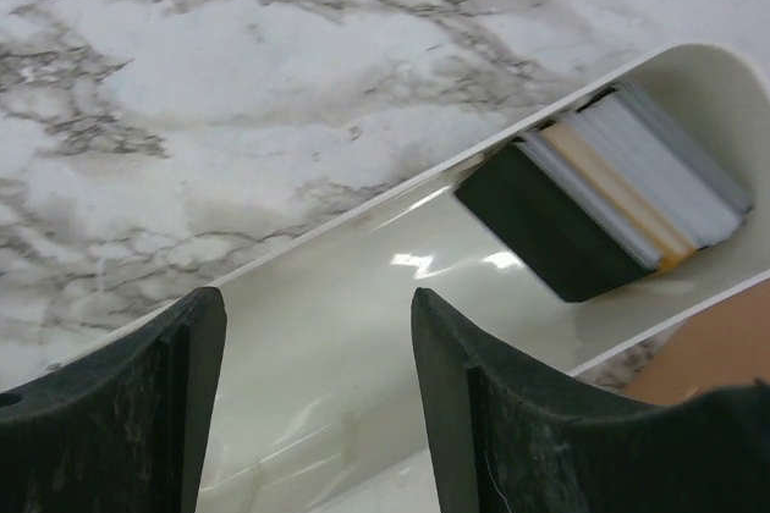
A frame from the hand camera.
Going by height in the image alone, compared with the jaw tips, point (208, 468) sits lower.
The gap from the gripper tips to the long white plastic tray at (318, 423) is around 6.3 inches.
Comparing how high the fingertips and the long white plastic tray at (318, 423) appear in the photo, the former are higher.
